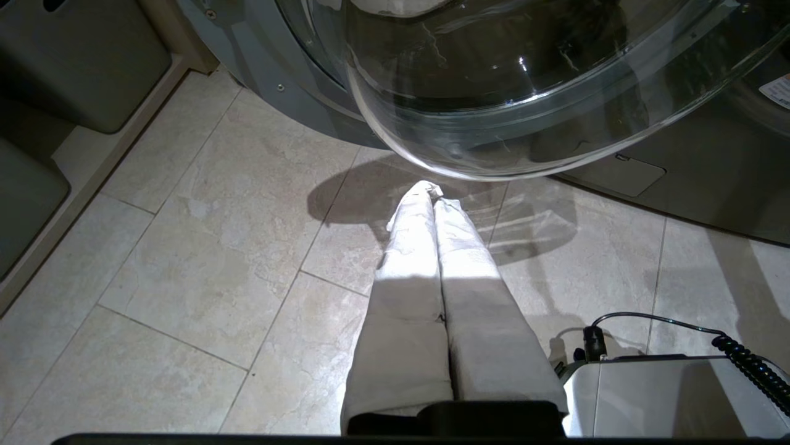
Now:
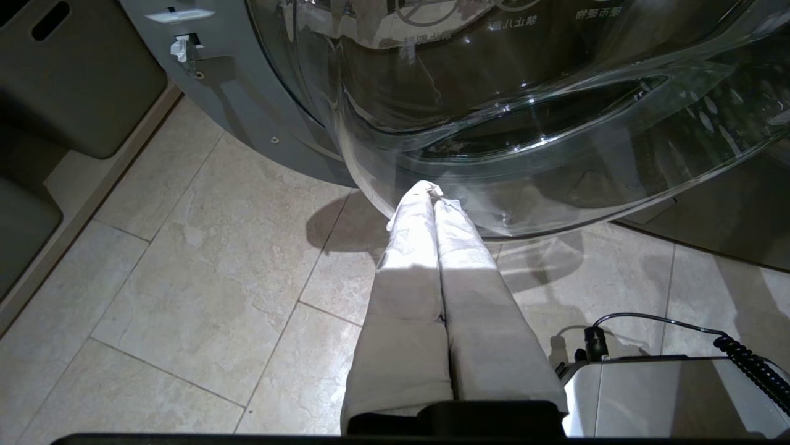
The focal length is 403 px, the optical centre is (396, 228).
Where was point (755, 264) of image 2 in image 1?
[745, 236]
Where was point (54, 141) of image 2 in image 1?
[62, 116]
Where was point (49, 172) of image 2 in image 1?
[57, 146]
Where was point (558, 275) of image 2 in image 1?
[552, 246]
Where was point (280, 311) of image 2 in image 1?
[282, 280]
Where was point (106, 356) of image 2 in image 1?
[113, 322]
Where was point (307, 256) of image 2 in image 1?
[308, 228]
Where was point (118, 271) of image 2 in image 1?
[125, 241]
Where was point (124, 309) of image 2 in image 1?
[131, 278]
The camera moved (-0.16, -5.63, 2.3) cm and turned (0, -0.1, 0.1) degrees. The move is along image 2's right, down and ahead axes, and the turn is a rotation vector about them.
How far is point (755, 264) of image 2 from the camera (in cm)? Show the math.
In image 1: (745, 236)
Lens distortion: small
With the camera's turn undone = (745, 236) rotated by (0, 0.1, -0.1) degrees = (746, 235)
Shift in y = 235 − 264 = -29 px
Pixels from centre = 235 − 228 = 7 px
Depth = (focal length × move down − pixels from centre × move ahead) ÷ shift = (403 × (-5.63) − 7 × 2.3) ÷ (-29) = (-2268.89 − 16.1) ÷ (-29) = -2284.99 ÷ (-29) = 78.8 cm
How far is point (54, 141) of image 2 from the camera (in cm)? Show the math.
In image 1: (62, 116)
Lens distortion: small
With the camera's turn undone = (62, 116) rotated by (0, 0.1, -0.1) degrees = (63, 117)
Shift in y = 117 − 141 = -24 px
Pixels from centre = 117 − 228 = -111 px
Depth = (focal length × move down − pixels from centre × move ahead) ÷ shift = (403 × (-5.63) − (-111) × 2.3) ÷ (-24) = (-2268.89 − (-255.3)) ÷ (-24) = -2013.59 ÷ (-24) = 83.9 cm
